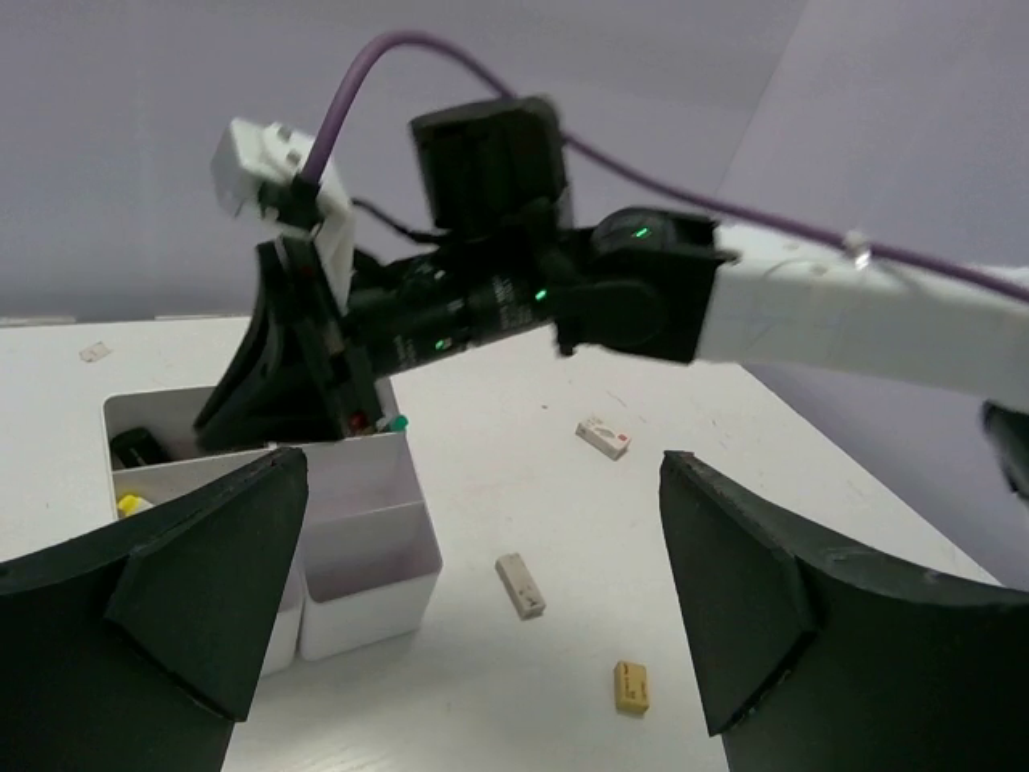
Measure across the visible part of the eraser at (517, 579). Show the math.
Actual size ≈ 5.5 cm
Edges: (505, 555), (535, 616)
Apparent size = √((535 - 505)² + (616 - 555)²) = 68 px
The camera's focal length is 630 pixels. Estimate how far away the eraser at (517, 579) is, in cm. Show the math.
Depth = focal length · actual size / apparent size = 630 · 5.5 / 68 = 51.0 cm
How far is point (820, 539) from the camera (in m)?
0.089
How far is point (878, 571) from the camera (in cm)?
7.6
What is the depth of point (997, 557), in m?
0.738
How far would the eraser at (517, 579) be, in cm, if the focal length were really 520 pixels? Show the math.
Depth = focal length · actual size / apparent size = 520 · 5.5 / 68 = 42.1 cm
